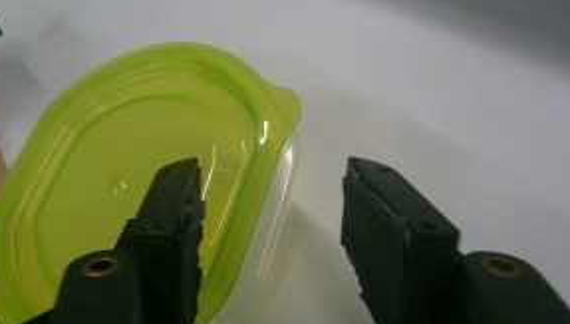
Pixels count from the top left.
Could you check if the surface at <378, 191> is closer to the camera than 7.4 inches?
yes
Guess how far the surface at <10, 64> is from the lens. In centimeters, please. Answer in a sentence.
From the viewpoint of this photo, the surface at <10, 64> is 31 centimeters away.
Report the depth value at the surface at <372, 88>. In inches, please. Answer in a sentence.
The surface at <372, 88> is at a depth of 7 inches.
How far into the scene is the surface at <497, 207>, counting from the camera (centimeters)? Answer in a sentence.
The distance between the lens and the surface at <497, 207> is 15 centimeters.
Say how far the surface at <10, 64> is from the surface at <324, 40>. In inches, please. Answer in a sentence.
The distance of the surface at <10, 64> from the surface at <324, 40> is about 10 inches.
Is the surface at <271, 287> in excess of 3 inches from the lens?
yes
